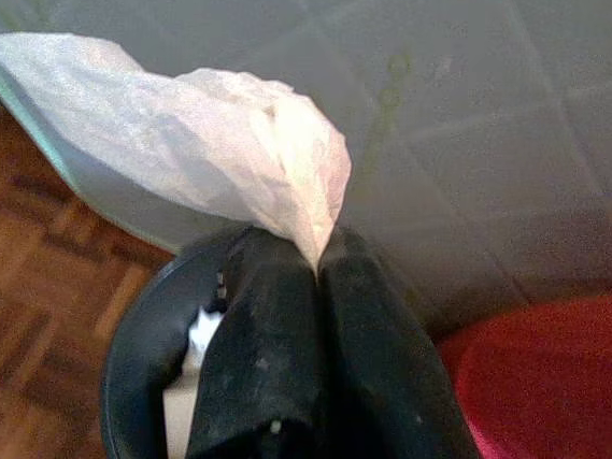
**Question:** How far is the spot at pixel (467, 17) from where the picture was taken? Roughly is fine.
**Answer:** Approximately 0.21 m.

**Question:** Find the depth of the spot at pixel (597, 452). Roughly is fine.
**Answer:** Approximately 0.26 m.

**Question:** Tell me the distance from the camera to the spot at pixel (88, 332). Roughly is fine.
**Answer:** Approximately 0.70 m.

